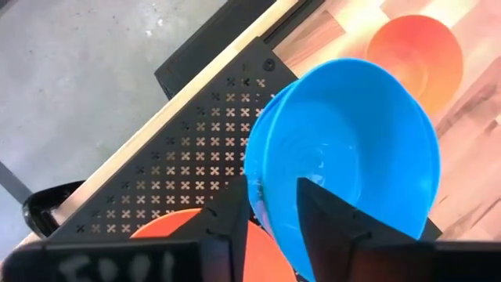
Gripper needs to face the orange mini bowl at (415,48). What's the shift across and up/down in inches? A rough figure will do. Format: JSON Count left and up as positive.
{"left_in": -8, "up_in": 2}

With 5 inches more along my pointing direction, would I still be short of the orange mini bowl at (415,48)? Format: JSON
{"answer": true}

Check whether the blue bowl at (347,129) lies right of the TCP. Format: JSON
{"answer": true}

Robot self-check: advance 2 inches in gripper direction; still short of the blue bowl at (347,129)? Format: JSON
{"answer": true}

